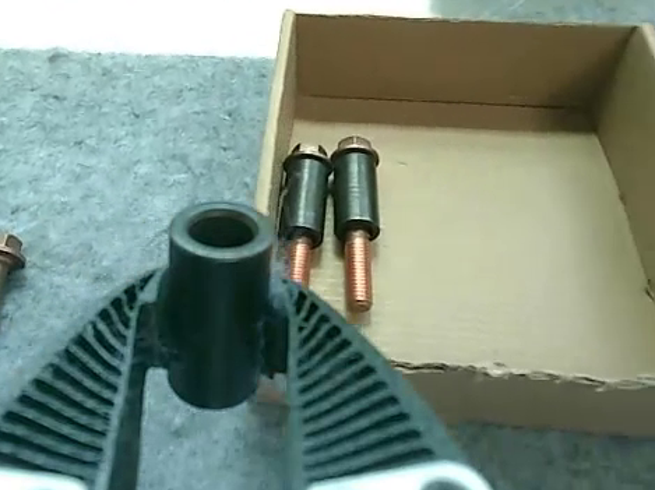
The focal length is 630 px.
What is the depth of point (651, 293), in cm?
23.3
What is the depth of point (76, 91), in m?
0.317
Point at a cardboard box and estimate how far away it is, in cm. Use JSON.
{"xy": [611, 384], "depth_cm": 16.9}
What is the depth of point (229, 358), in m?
0.108
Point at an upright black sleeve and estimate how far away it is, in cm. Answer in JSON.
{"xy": [222, 295], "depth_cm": 10.1}
